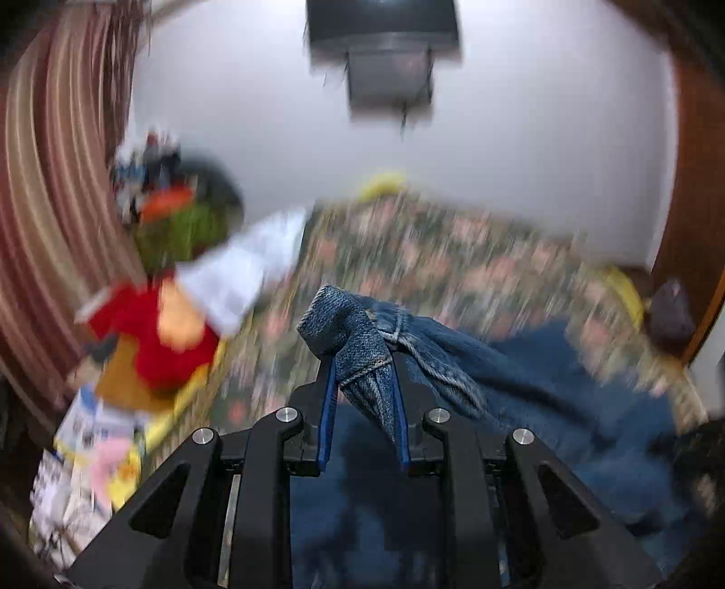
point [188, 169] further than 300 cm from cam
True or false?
false
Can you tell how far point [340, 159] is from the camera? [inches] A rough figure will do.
53
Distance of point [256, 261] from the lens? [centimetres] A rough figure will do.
61
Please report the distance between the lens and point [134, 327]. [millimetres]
402
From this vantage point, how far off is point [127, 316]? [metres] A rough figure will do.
0.40
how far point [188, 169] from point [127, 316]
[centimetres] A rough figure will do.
111
